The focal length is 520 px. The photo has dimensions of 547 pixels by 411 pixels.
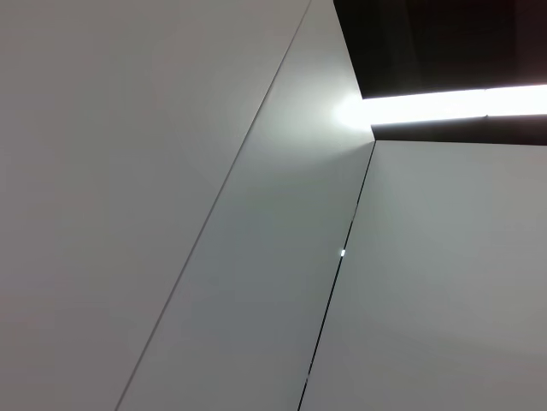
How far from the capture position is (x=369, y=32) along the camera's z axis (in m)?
2.694

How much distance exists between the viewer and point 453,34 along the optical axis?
251.0cm

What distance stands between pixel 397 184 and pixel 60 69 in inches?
30.00

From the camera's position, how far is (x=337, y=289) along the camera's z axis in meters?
0.942

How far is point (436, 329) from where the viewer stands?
0.818 metres

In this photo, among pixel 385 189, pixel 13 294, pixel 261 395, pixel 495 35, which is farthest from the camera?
pixel 495 35

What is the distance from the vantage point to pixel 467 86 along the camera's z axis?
2.793 m

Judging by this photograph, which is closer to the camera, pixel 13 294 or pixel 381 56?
pixel 13 294

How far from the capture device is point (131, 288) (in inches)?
19.20

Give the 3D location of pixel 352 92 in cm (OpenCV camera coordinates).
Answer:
(16.5, -22.4, 101.9)

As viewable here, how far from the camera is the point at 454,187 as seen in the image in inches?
38.60

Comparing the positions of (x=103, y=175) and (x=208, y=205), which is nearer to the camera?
(x=103, y=175)

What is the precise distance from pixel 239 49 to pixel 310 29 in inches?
9.11

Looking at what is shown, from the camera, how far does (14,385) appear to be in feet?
1.263

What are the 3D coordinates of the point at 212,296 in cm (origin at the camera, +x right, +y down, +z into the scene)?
(-6.4, 10.3, 60.5)

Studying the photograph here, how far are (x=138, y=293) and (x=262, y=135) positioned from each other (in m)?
0.296

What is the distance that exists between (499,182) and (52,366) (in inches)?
31.89

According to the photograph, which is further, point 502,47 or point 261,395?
point 502,47

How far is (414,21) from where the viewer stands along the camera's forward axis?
2526 mm

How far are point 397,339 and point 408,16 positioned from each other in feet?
6.798

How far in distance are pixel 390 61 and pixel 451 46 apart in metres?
0.350

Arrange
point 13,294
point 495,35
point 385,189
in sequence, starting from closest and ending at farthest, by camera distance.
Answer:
point 13,294 → point 385,189 → point 495,35

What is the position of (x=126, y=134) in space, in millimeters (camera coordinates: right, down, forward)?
(-129, -67, 480)
